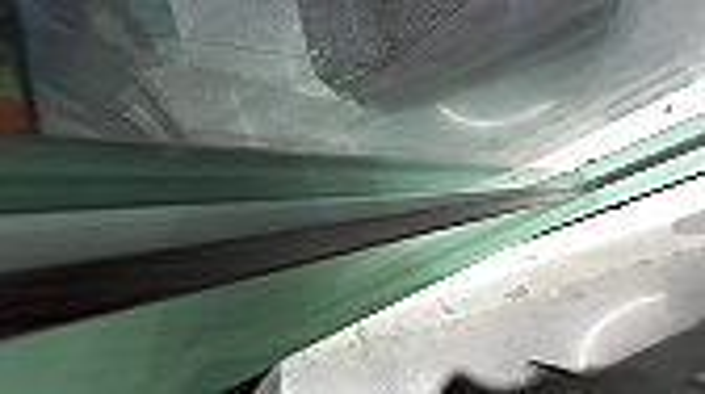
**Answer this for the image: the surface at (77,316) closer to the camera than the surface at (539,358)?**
Yes

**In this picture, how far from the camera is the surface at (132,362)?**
About 15.1 cm.

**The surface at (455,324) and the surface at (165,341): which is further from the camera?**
The surface at (455,324).

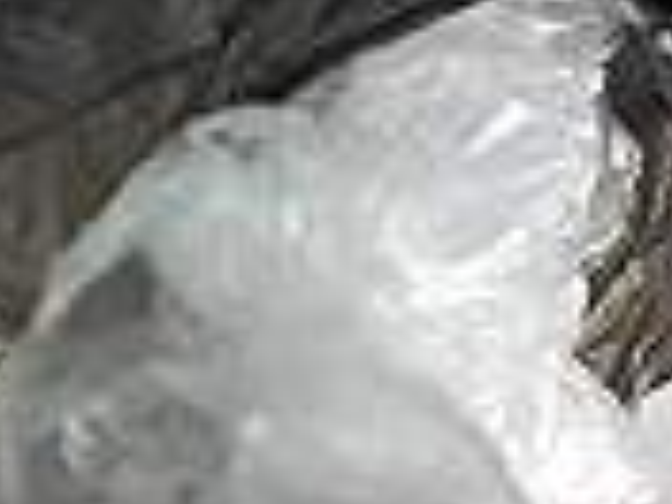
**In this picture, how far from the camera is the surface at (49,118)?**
About 12.9 cm.

